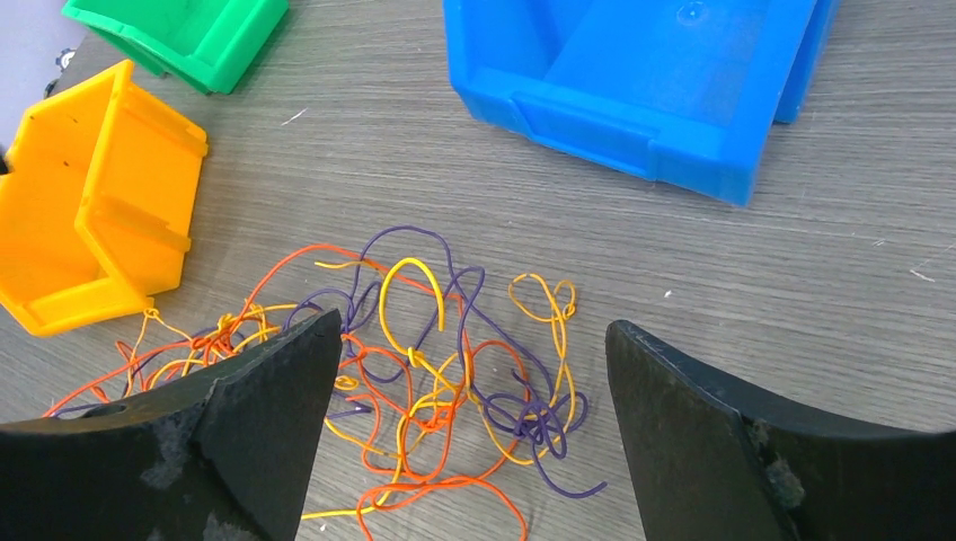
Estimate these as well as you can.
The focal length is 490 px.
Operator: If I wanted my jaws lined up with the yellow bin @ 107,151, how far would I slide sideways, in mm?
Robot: Left 249 mm
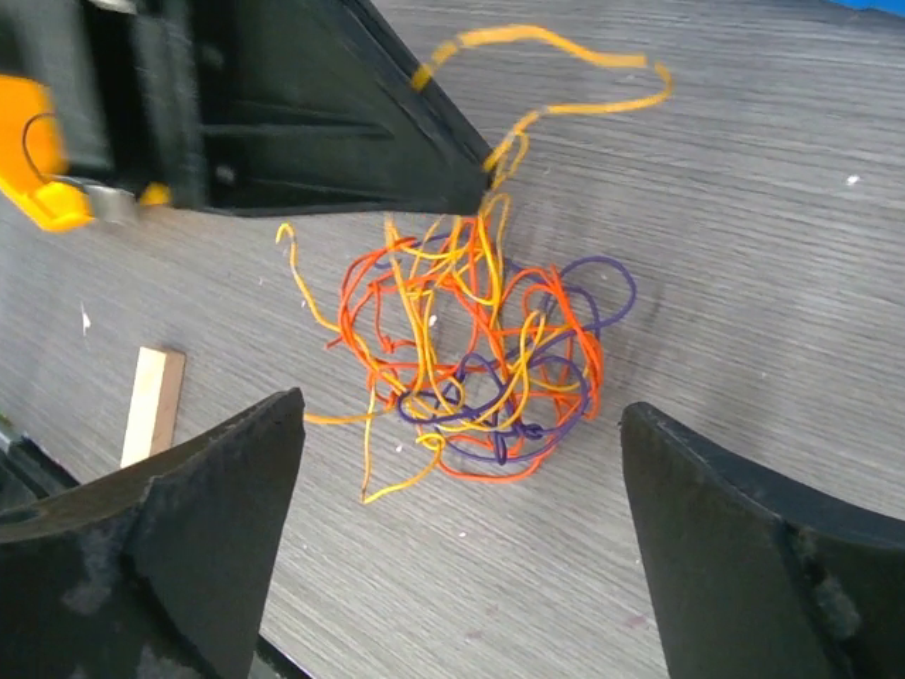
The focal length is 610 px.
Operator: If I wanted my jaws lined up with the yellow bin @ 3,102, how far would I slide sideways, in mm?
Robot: Left 282 mm
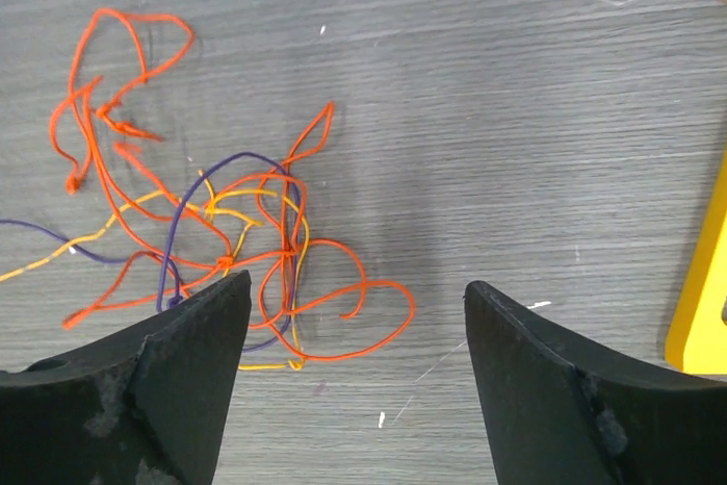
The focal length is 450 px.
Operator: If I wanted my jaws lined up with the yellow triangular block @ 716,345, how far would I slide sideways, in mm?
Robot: Right 157 mm
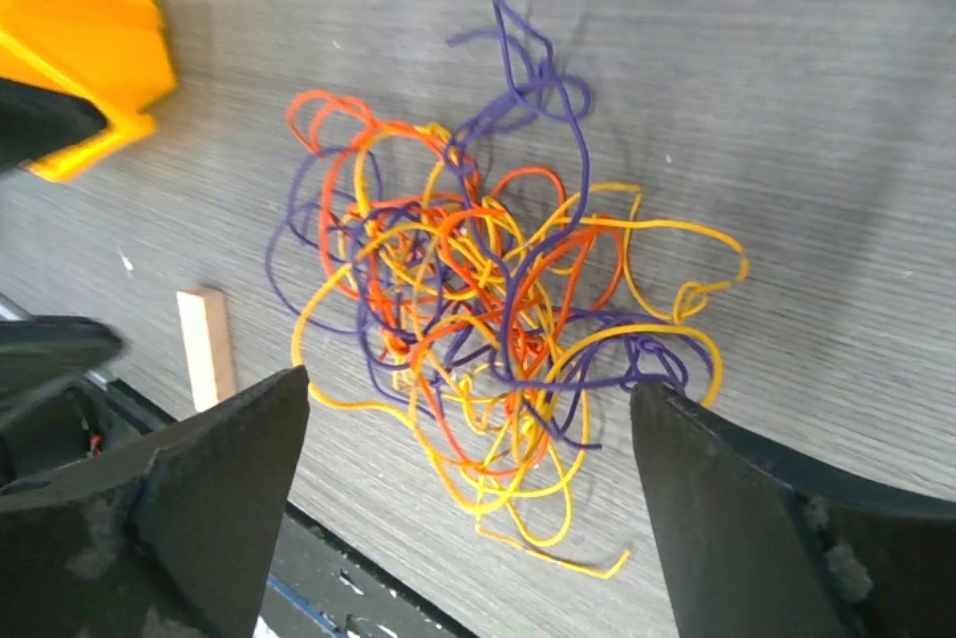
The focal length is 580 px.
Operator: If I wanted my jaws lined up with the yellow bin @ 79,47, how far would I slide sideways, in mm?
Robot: Left 179 mm
